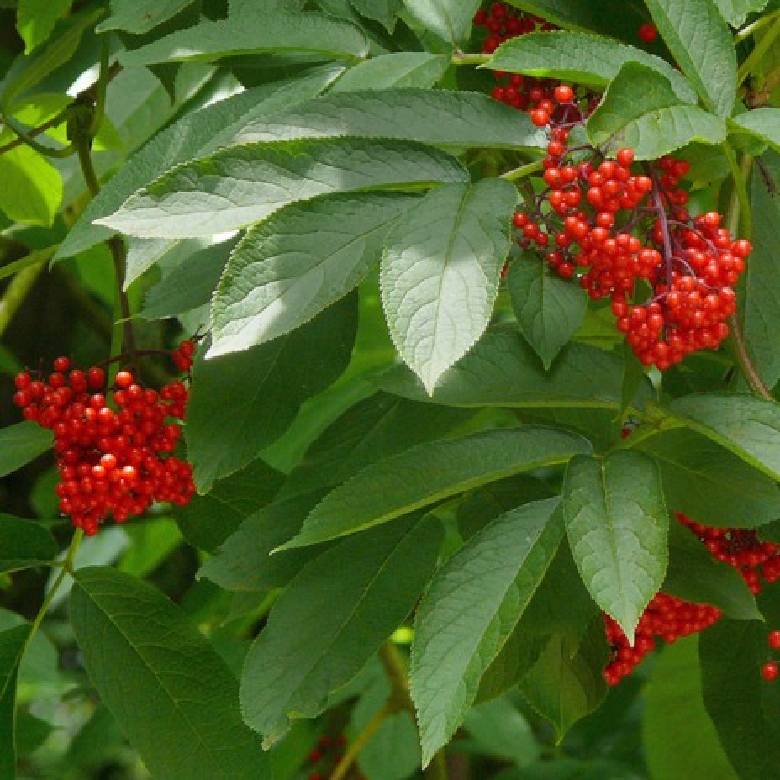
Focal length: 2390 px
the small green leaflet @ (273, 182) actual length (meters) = 0.101
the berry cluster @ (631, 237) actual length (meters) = 0.087
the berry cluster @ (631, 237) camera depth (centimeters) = 69.3
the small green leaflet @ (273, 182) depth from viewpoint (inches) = 26.4
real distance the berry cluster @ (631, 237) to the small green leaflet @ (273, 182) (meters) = 0.105
